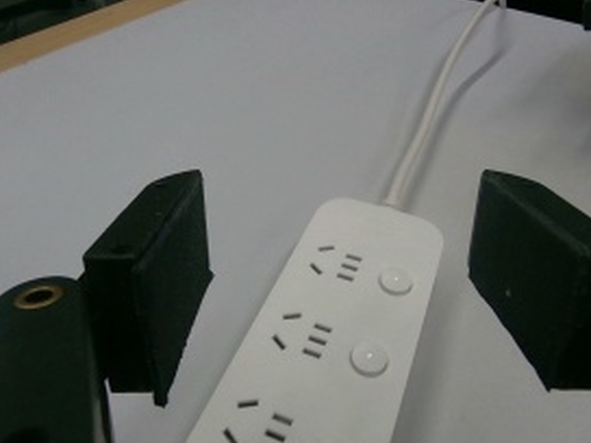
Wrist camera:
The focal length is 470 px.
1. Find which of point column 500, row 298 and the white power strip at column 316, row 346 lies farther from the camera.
The white power strip at column 316, row 346
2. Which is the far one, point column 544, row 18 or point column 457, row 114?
Point column 544, row 18
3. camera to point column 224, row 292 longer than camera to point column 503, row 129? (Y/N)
N
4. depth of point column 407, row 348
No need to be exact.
Approx. 19 centimetres
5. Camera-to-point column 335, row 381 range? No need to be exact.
Approx. 18 centimetres
